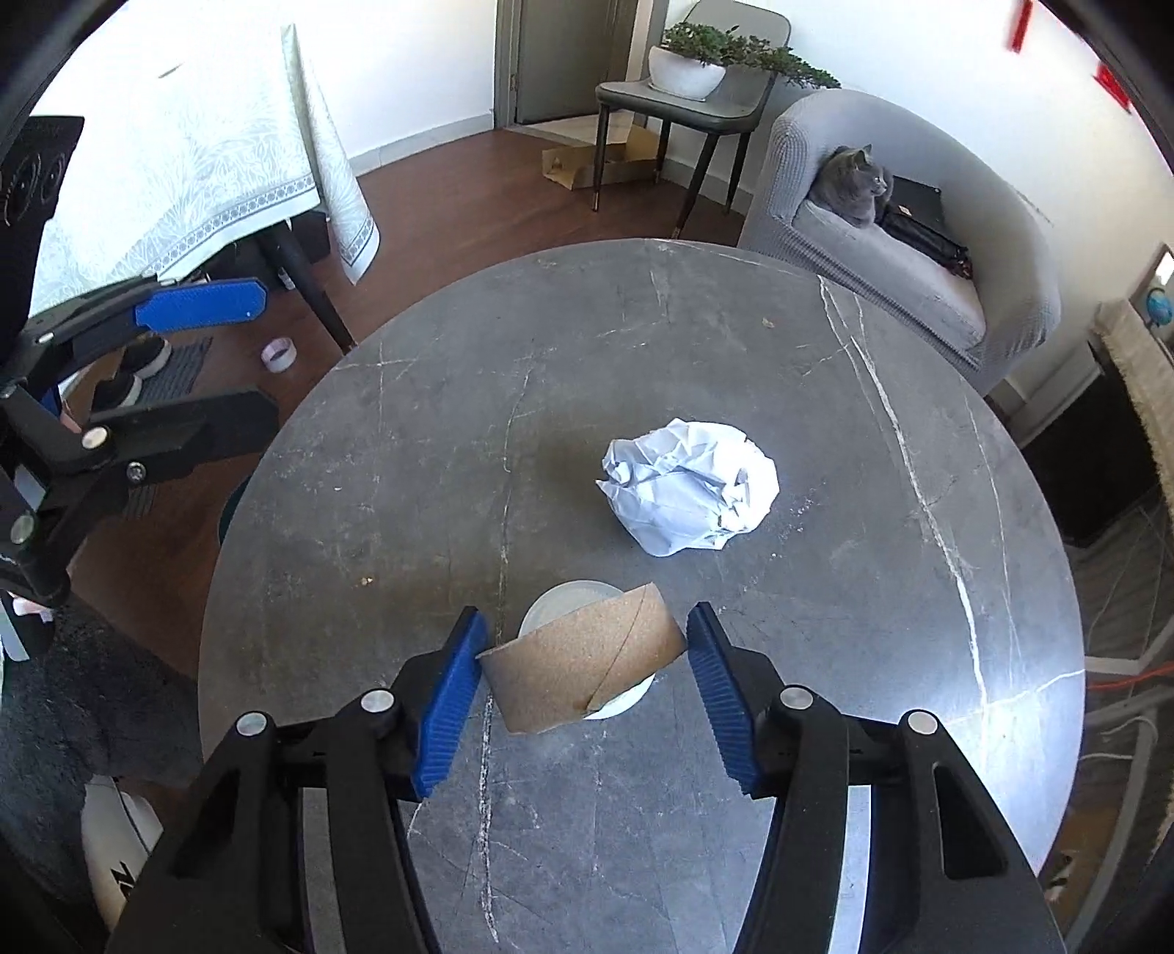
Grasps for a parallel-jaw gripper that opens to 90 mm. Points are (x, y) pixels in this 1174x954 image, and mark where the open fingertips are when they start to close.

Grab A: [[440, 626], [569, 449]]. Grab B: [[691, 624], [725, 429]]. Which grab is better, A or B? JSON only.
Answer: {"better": "B", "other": "misses"}

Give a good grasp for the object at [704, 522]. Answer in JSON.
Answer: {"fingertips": [[555, 471], [779, 532]]}

